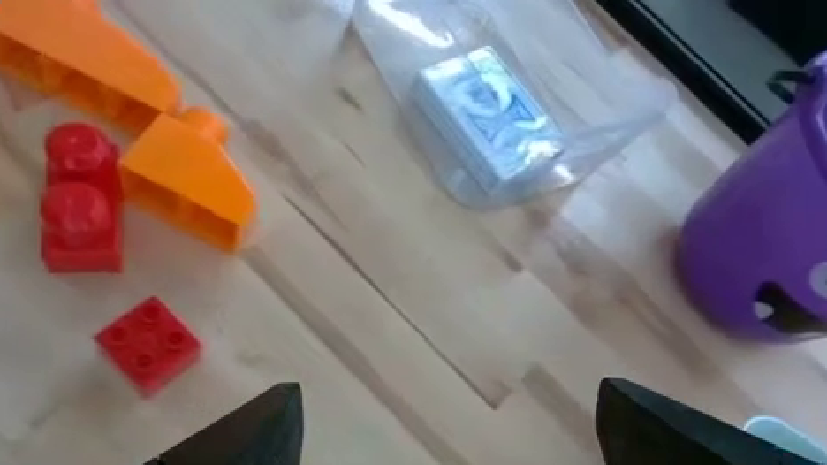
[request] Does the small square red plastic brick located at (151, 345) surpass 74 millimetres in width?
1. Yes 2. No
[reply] 2
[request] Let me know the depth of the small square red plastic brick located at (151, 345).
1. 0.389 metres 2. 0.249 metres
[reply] 2
